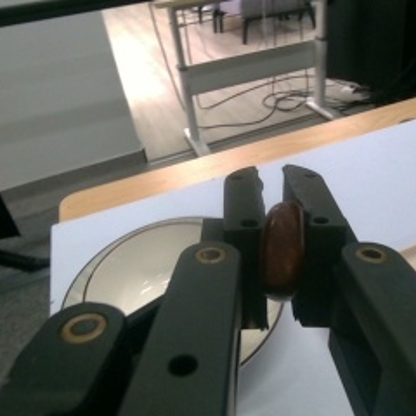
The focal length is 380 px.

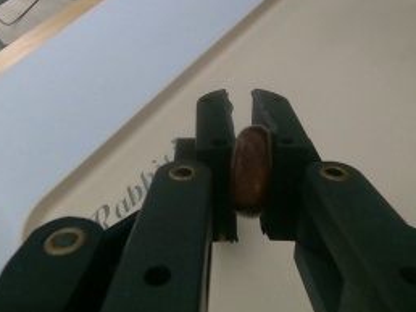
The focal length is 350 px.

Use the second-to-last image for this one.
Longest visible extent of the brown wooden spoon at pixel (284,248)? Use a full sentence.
Along its longest axis, the brown wooden spoon at pixel (284,248) measures 2.3 cm.
